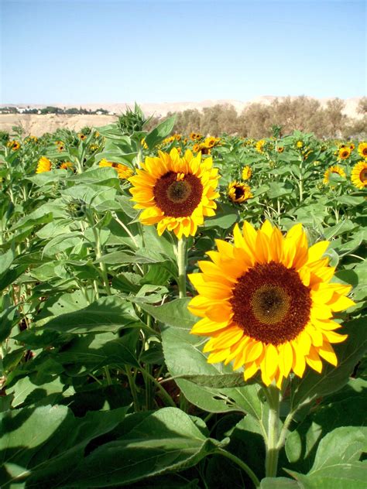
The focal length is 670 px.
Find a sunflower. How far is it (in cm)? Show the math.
Pixel: (268, 302)
Opposite edges: (220, 241), (320, 371)
Apparent size = √((320 - 220)² + (371 - 241)²) = 164 px
Real size ≈ 16.2 cm
Distance = focal length · real size / apparent size = 670 · 16.2 / 164 = 66.2 cm
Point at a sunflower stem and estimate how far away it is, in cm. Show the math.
Pixel: (272, 432)
Opposite edges: (271, 477), (273, 385)
Apparent size = √((273 - 271)² + (477 - 385)²) = 92 px
Real size ≈ 9.7 cm
Distance = focal length · real size / apparent size = 670 · 9.7 / 92 = 70.6 cm
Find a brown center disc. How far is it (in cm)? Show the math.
Pixel: (271, 303)
Opposite edges: (249, 268), (293, 338)
Apparent size = √((293 - 249)² + (338 - 268)²) = 83 px
Real size ≈ 8.2 cm
Distance = focal length · real size / apparent size = 670 · 8.2 / 83 = 66.2 cm
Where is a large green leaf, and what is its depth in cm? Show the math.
Pixel: (146, 451)
Opposite edges: (69, 479), (200, 431)
Apparent size = √((200 - 69)² + (479 - 431)²) = 140 px
Real size ≈ 13.7 cm
Distance = focal length · real size / apparent size = 670 · 13.7 / 140 = 65.6 cm
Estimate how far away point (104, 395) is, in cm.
89.9
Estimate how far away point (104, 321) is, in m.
0.869
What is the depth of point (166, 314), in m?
0.696
